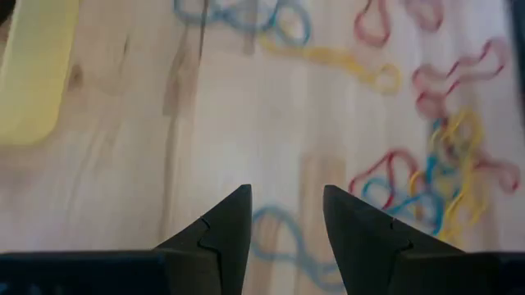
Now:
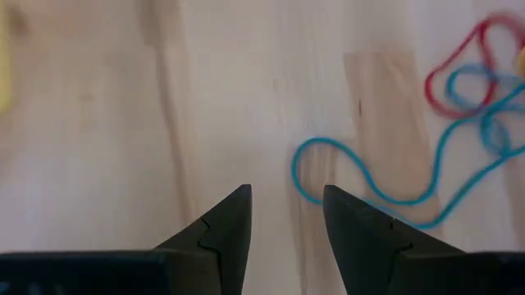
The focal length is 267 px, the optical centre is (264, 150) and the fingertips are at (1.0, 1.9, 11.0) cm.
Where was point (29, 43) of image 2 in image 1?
[80, 93]
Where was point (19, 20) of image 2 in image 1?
[78, 74]
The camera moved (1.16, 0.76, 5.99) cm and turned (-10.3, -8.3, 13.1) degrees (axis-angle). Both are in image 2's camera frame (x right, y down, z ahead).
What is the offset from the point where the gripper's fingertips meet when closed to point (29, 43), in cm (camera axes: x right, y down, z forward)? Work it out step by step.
In image 1: (80, 93)
Lens distortion: small
Without the rotation = (80, 93) rotated by (10.3, 8.3, -13.1) degrees = (113, 86)
Disparity in x = 113 - 29 = 84 px
Pixels from centre = 113 - 264 = -151 px
Depth = (focal length · move right - pixels from centre · move ahead) / disparity = (267 · 1.16 - (-151) · 5.99) / 84 = (309.72 - (-904.49)) / 84 = 1214.21 / 84 = 14.5 cm
Right of the camera ≈ -13.0 cm
Down from the camera ≈ -5.9 cm
From the fingertips = (right, down, depth) - fingertips = (-13.0, -5.9, 14.5) - (1.0, 1.9, 11.0) = (-14.0, -7.8, 3.5) cm
Between the fingers? no
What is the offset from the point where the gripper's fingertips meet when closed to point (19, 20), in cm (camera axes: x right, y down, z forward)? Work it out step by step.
In image 1: (78, 74)
Lens distortion: small
Without the rotation = (78, 74) rotated by (10.3, 8.3, -13.1) degrees = (106, 68)
Disparity in x = 106 - 19 = 87 px
Pixels from centre = 106 - 264 = -158 px
Depth = (focal length · move right - pixels from centre · move ahead) / disparity = (267 · 1.16 - (-158) · 5.99) / 87 = (309.72 - (-946.42)) / 87 = 1256.14 / 87 = 14.4 cm
Right of the camera ≈ -13.4 cm
Down from the camera ≈ -7.1 cm
From the fingertips = (right, down, depth) - fingertips = (-13.4, -7.1, 14.4) - (1.0, 1.9, 11.0) = (-14.4, -9.0, 3.4) cm
Between the fingers? no
